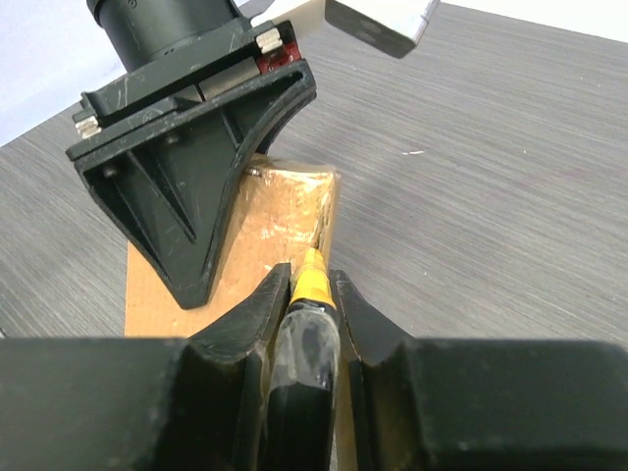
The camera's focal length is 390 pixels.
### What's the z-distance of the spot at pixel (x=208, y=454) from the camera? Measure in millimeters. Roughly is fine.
around 46 mm

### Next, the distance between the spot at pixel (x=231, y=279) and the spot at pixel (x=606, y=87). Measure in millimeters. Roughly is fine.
around 489 mm

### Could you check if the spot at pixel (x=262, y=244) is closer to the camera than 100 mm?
no

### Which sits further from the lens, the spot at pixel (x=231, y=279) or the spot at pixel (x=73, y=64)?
the spot at pixel (x=73, y=64)

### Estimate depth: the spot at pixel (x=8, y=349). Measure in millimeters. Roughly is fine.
around 33 mm

